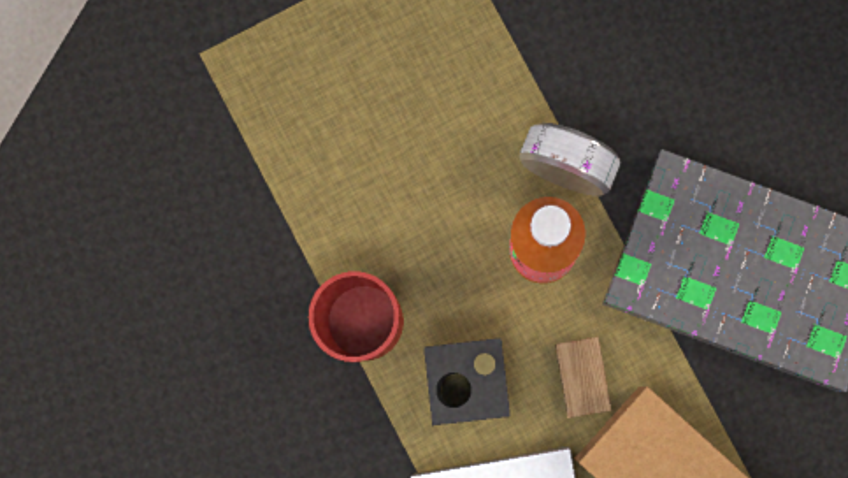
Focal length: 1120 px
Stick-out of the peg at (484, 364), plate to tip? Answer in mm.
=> About 9 millimeters
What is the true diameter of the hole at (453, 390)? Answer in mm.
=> About 30 millimeters
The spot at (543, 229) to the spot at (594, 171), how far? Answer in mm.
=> About 112 millimeters
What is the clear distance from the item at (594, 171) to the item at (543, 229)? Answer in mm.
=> About 30 millimeters
